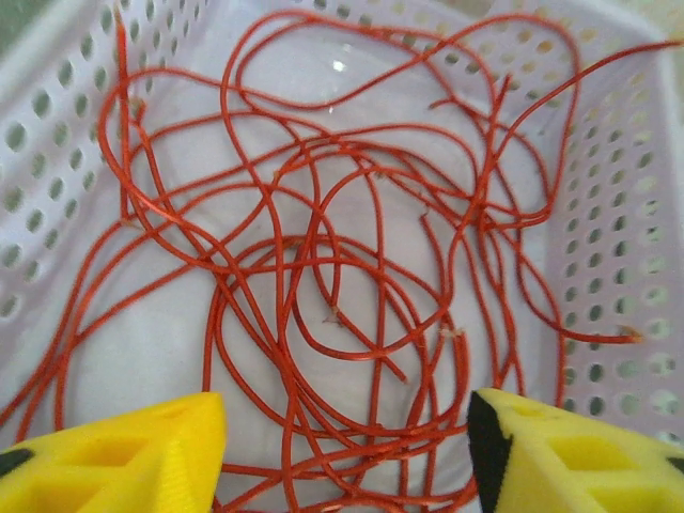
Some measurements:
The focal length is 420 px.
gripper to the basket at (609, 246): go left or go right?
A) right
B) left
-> A
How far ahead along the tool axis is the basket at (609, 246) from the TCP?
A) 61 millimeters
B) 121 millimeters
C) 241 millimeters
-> B
